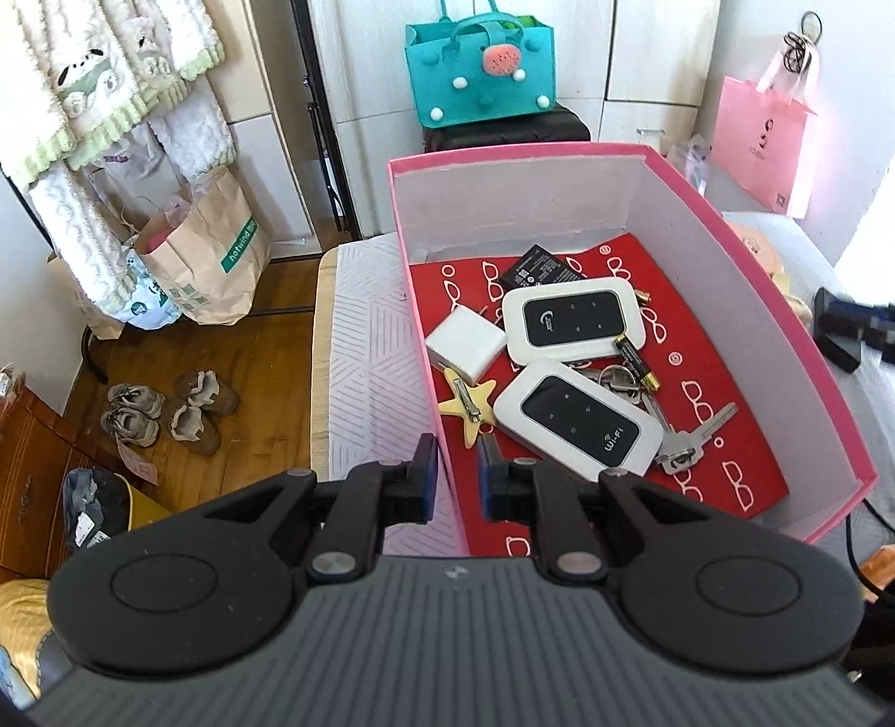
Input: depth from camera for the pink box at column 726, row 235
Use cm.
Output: 22.0 cm.
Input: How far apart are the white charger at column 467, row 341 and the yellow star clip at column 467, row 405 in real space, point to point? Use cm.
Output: 4.4 cm.
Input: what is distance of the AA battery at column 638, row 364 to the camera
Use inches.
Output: 9.9 in.
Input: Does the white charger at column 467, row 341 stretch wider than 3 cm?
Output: Yes.
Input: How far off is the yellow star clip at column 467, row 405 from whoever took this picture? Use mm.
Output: 247 mm.
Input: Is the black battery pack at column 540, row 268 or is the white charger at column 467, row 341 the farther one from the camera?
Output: The black battery pack.
